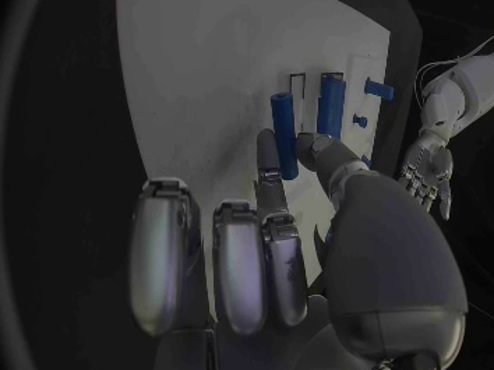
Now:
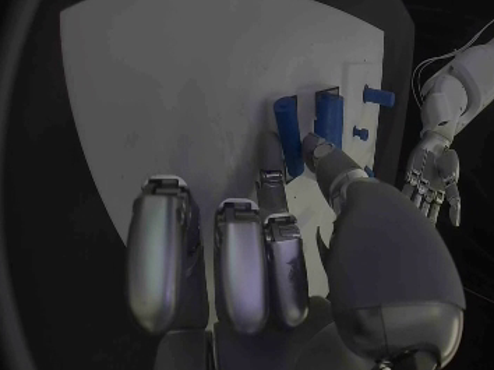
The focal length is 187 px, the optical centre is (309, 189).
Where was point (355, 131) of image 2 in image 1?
[354, 119]
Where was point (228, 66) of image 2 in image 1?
[249, 40]
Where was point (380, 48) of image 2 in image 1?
[385, 46]
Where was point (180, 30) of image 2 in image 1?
[214, 4]
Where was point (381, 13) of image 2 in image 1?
[388, 13]
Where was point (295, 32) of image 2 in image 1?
[307, 21]
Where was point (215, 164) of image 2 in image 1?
[231, 121]
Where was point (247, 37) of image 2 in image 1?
[267, 19]
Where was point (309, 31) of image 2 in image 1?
[319, 21]
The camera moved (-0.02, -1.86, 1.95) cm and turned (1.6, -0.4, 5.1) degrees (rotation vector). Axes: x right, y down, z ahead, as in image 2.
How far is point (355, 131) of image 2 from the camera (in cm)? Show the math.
In image 1: (354, 119)
Lens distortion: too large to triangulate
Depth by eye ≈ 24.9 cm
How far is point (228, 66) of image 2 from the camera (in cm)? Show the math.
In image 1: (249, 40)
Lens distortion: too large to triangulate
Depth by eye ≈ 9.9 cm
